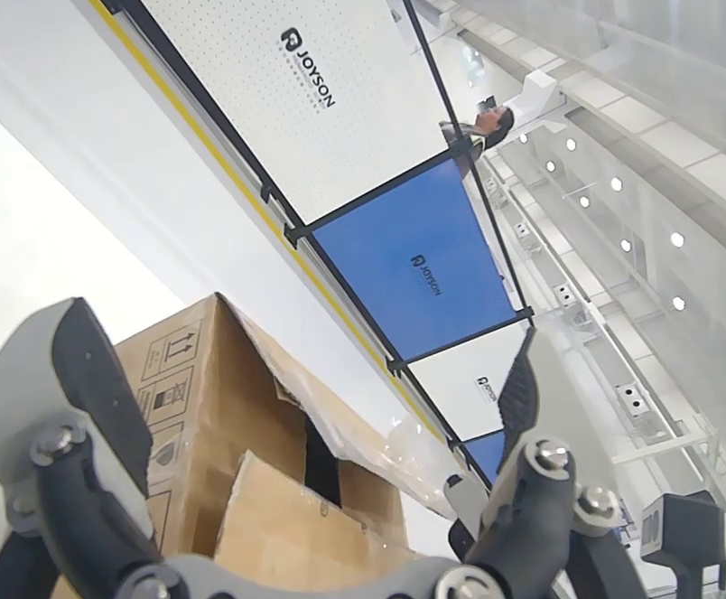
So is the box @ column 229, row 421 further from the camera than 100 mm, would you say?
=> yes
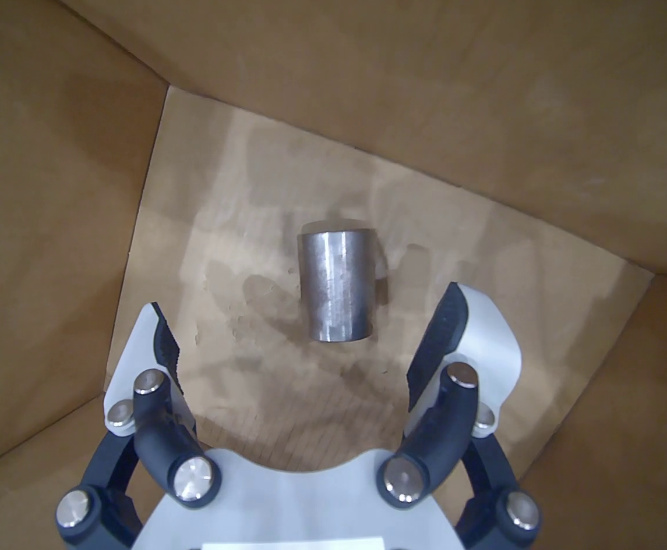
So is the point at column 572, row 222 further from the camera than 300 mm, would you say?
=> no
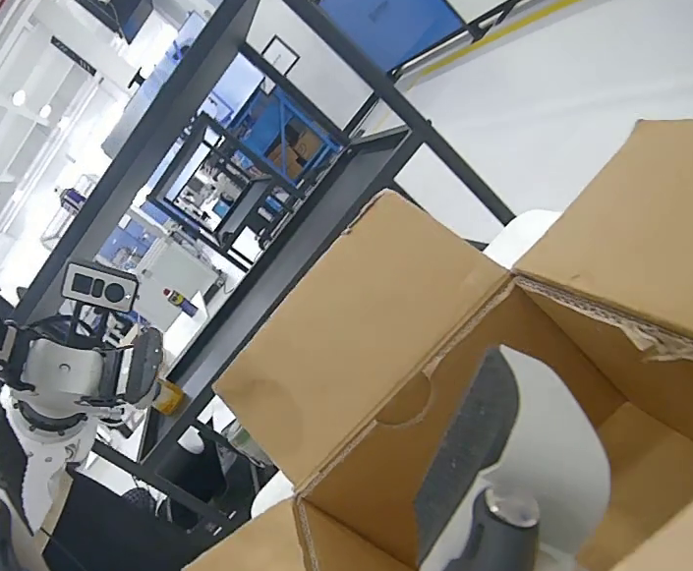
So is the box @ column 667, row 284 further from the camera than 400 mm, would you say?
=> no
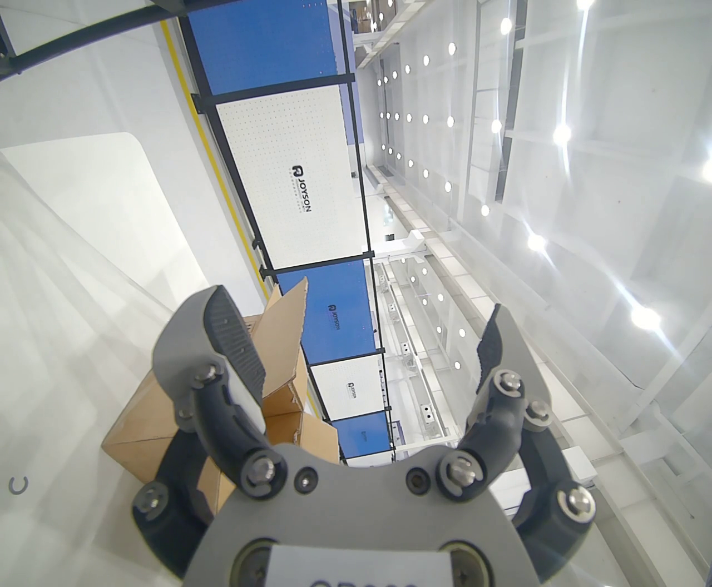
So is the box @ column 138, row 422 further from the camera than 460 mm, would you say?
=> no
